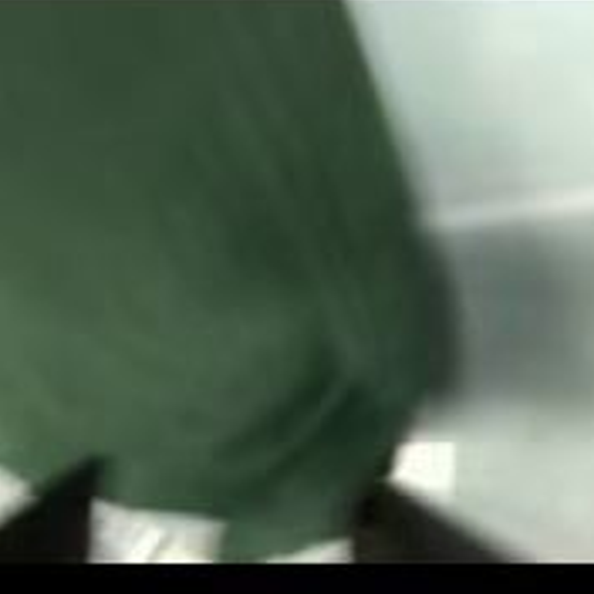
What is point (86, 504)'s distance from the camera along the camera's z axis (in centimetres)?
15.3

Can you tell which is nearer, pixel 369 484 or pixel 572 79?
pixel 572 79

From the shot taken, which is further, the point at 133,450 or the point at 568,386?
the point at 133,450

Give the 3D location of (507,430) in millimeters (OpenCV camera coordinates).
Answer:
(44, 28, 166)

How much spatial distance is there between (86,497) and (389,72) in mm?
102

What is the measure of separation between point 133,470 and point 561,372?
0.120 meters

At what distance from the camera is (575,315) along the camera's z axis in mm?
139

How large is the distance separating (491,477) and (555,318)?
0.052m

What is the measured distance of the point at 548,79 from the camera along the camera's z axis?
4.50 inches

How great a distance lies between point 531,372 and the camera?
0.501ft

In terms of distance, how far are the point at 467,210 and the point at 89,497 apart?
94 millimetres

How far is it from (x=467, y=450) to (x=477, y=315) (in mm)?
43

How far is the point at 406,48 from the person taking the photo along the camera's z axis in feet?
0.382

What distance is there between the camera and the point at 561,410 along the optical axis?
6.12 inches

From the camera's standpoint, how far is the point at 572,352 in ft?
0.477

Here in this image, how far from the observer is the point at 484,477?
7.06 inches

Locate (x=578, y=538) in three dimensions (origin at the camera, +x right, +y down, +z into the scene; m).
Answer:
(0.063, 0.054, 0.180)

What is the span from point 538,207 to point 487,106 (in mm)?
19

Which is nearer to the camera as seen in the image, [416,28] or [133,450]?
[416,28]

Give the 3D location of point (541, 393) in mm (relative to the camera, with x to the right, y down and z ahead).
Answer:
(47, 19, 155)

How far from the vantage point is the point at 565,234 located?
130 millimetres
